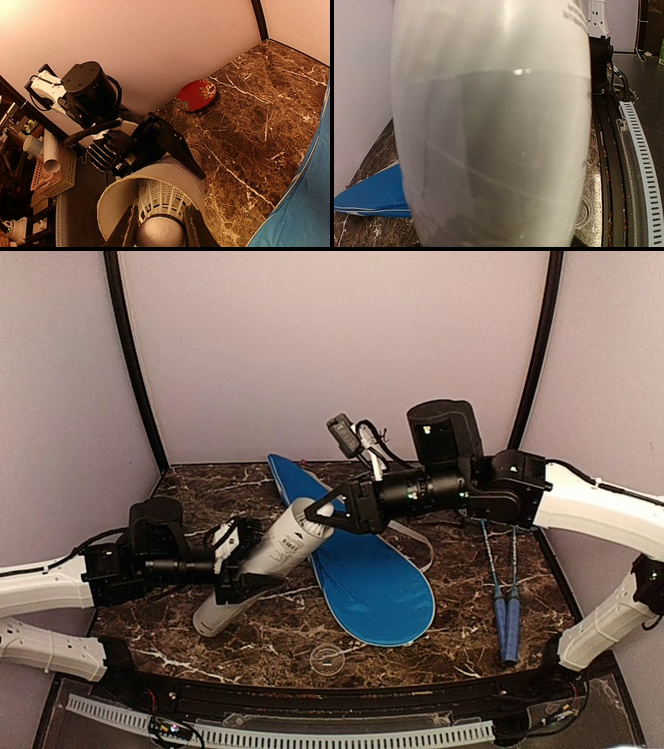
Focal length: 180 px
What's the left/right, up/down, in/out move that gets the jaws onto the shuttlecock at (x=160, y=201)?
About 0.0 cm left, 0.5 cm up and 0.4 cm forward.
